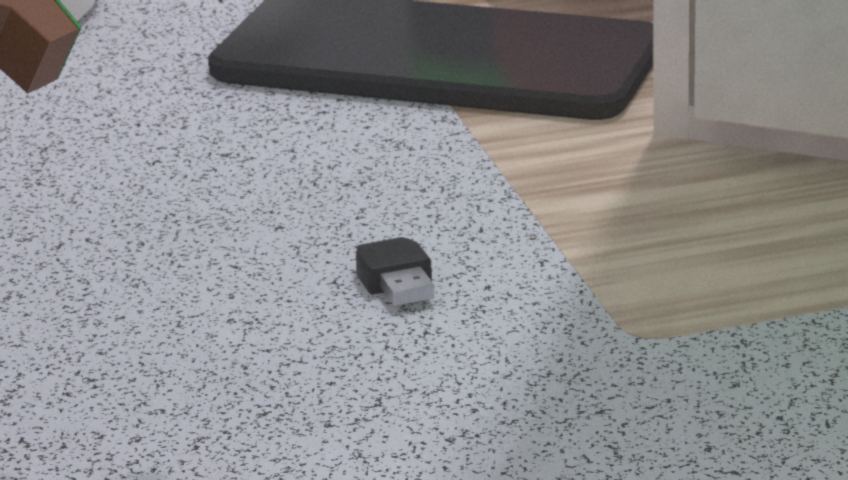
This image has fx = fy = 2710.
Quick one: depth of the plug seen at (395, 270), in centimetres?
75.6 centimeters
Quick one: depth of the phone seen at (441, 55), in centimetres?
89.0 centimeters
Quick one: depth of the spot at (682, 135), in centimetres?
84.3 centimeters
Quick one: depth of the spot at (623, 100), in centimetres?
85.9 centimeters
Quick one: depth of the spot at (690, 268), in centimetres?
76.5 centimeters
